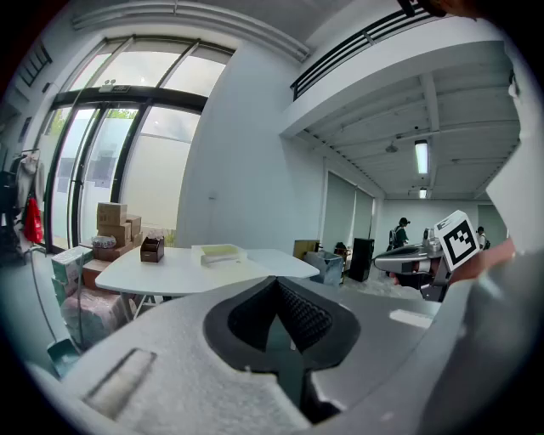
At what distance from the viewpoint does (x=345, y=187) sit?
3148 mm

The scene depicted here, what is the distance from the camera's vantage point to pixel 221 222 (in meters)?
1.491

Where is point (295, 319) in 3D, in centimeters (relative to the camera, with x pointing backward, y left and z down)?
(-7.3, -1.5, 7.2)

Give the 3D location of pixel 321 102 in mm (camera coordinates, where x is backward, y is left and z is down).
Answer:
(-1154, -561, -1305)

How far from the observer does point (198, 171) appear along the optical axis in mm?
1326

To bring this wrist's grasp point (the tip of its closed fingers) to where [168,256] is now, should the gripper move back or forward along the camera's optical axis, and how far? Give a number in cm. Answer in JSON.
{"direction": "forward", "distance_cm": 53.9}

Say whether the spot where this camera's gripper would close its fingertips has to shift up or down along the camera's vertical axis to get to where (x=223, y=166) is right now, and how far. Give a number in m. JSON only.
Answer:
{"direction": "up", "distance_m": 0.642}

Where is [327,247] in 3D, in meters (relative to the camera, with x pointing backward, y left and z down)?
(-2.838, -1.277, 0.784)

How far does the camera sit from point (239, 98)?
148.7cm

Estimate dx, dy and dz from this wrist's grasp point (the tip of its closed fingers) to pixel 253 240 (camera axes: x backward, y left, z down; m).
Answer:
(-1.605, 0.276, 0.308)

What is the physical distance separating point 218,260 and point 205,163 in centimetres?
118.2

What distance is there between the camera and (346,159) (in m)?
2.665

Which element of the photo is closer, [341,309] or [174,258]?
[341,309]

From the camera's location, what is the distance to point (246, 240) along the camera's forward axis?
1658 mm

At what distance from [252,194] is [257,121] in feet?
3.691

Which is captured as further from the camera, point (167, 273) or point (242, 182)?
point (242, 182)

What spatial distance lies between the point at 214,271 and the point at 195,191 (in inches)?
42.98

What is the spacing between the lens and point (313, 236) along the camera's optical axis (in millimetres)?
2309

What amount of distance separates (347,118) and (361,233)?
3.694 meters

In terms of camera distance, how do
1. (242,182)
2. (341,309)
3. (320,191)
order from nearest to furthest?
(341,309) < (242,182) < (320,191)

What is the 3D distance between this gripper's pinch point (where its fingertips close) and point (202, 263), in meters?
0.697

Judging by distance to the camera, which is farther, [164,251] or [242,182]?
[242,182]

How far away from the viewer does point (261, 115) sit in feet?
5.528

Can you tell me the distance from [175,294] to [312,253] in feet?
6.557

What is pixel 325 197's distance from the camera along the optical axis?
2413 millimetres

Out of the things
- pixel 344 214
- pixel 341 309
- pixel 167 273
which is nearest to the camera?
pixel 341 309

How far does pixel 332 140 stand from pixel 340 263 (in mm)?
2232
